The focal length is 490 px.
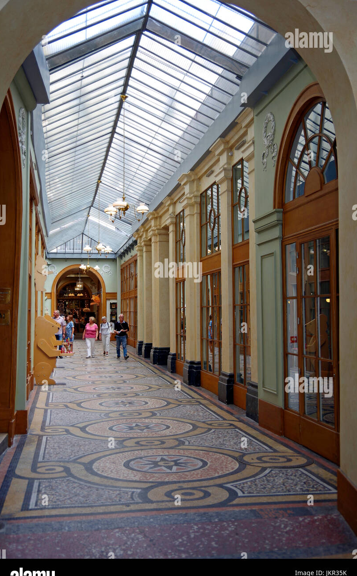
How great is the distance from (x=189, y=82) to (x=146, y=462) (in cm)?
628

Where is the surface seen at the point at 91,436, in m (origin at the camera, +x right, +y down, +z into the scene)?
(-1.03, 1.76, 5.81)

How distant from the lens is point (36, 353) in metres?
9.44

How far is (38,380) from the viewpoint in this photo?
964 centimetres

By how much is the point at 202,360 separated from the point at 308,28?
7.21 meters

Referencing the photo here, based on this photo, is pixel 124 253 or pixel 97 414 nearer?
pixel 97 414

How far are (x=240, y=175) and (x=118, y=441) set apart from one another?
14.9 ft

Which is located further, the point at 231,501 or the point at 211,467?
the point at 211,467

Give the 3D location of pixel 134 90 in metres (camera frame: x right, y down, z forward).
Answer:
(-0.89, -3.99, 9.99)

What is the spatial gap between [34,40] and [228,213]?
4976 millimetres

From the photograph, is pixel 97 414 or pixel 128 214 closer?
pixel 97 414

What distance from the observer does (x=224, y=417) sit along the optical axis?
6.89 m

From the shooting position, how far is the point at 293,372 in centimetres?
554

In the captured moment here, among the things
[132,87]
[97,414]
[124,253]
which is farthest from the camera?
[124,253]

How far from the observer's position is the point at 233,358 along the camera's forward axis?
802 cm

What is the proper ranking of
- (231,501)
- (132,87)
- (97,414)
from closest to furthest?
(231,501) < (97,414) < (132,87)

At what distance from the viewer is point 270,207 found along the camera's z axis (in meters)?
6.15

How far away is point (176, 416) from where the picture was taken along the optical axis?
6.99 metres

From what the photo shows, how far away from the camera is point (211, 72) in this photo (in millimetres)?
7585

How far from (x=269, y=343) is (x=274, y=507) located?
2723 mm

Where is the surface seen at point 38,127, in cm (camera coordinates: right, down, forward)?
(-243, -279, 856)

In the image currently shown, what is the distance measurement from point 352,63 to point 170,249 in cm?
948

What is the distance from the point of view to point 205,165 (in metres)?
9.59
